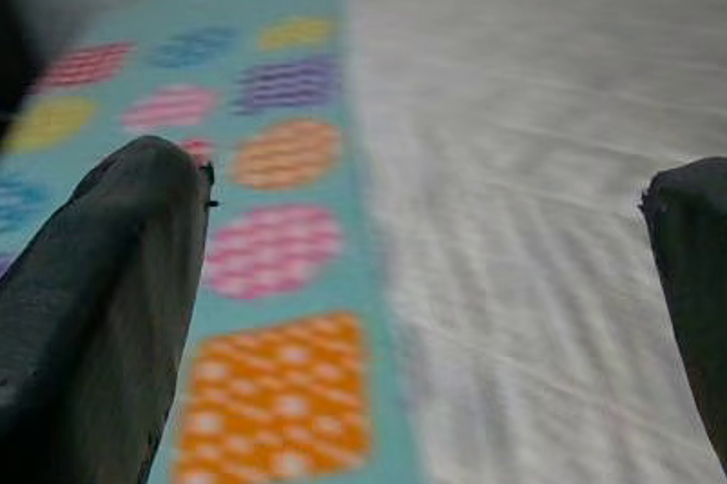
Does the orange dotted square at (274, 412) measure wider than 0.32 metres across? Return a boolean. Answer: false
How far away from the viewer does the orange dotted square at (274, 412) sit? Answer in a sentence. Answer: The orange dotted square at (274, 412) has a depth from the camera of 521 millimetres.
